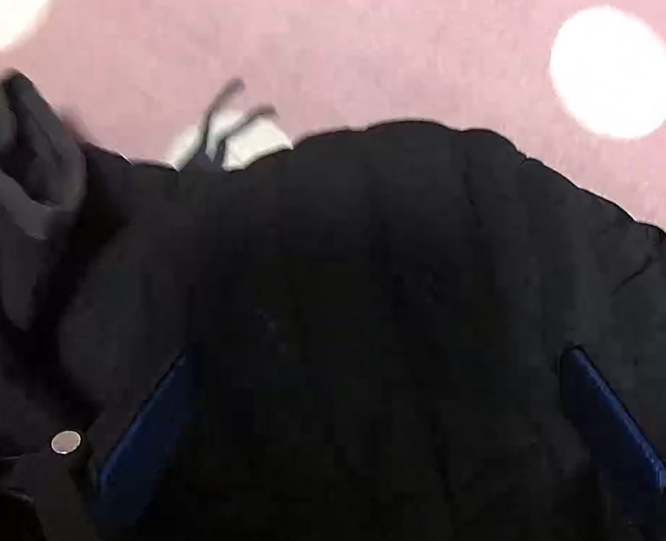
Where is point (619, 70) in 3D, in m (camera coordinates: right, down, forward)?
(0.147, -0.101, 0.175)

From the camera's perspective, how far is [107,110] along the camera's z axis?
19.7 cm

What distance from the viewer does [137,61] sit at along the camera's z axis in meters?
0.194

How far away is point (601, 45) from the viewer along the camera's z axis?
17.5 cm

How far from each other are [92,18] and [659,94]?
1.041 feet

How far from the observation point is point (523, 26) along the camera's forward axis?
177 mm

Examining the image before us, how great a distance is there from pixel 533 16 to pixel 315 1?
0.109m

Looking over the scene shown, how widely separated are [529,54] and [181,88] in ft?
0.559

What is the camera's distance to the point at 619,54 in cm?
17.4

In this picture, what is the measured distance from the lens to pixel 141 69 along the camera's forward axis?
0.194 meters

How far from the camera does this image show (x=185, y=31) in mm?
190

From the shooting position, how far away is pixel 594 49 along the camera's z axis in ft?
0.575

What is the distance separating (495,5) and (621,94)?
0.080 metres

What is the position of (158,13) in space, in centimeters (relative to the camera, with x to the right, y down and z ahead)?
(-9.5, -13.0, 19.0)
